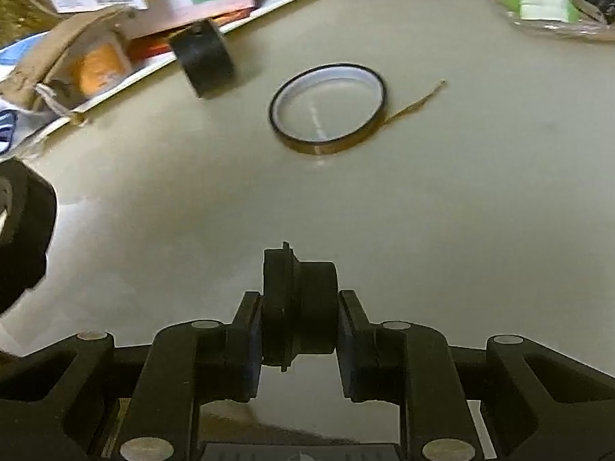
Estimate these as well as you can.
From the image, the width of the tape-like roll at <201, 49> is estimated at 3.9 centimetres.
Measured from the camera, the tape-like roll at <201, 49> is 38.9 centimetres away.
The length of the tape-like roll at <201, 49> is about 5.6 centimetres.
